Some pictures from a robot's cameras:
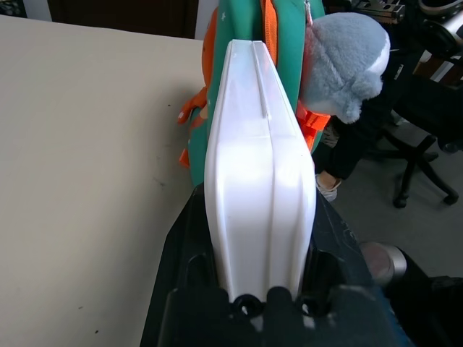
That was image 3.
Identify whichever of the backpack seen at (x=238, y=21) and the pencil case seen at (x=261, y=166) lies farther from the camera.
backpack
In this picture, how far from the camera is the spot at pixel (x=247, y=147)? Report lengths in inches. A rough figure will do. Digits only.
3
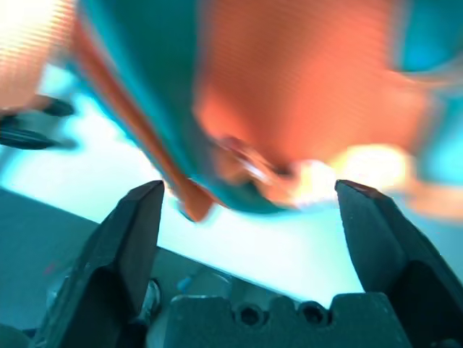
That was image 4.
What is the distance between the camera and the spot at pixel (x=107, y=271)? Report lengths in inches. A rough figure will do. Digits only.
3
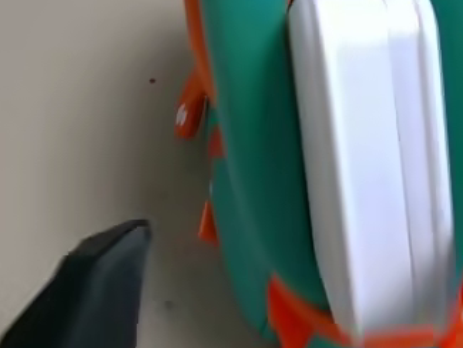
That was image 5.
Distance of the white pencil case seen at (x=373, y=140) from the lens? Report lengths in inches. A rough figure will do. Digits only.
5
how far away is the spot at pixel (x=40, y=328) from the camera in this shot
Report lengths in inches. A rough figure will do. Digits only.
3
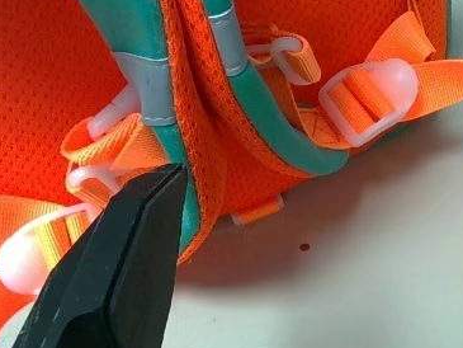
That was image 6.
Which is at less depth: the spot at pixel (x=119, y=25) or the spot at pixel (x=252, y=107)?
spot at pixel (x=119, y=25)
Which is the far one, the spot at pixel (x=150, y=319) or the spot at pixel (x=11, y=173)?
spot at pixel (x=11, y=173)
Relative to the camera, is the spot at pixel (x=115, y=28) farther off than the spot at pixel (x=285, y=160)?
nope
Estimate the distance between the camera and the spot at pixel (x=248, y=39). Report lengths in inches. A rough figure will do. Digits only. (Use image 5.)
5
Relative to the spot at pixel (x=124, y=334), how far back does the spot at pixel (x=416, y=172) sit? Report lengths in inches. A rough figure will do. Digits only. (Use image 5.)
1
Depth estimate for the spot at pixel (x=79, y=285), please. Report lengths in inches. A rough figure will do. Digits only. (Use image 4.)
3
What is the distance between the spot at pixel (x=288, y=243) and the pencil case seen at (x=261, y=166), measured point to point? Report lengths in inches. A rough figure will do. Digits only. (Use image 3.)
1
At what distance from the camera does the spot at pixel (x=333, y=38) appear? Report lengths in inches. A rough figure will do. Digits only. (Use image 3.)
9
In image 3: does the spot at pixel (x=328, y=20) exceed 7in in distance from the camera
yep
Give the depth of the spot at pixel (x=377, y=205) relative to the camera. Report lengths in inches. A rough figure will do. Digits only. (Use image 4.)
4
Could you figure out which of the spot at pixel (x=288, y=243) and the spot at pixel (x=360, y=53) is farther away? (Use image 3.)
spot at pixel (x=360, y=53)
